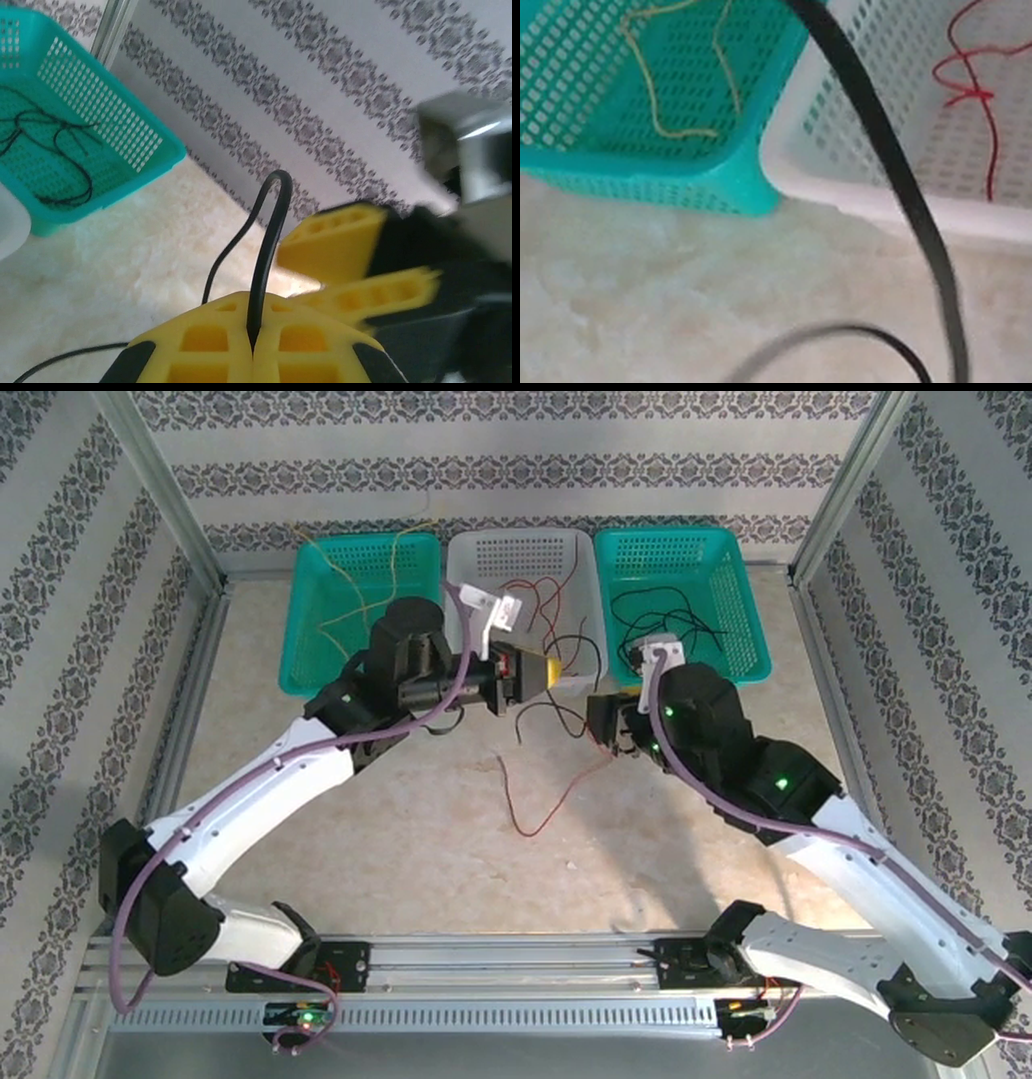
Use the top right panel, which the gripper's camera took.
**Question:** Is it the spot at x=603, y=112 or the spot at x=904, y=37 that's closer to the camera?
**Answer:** The spot at x=904, y=37

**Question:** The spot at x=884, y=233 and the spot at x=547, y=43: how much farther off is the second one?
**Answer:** 14.0 cm

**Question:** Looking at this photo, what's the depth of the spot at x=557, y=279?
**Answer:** 58.3 cm

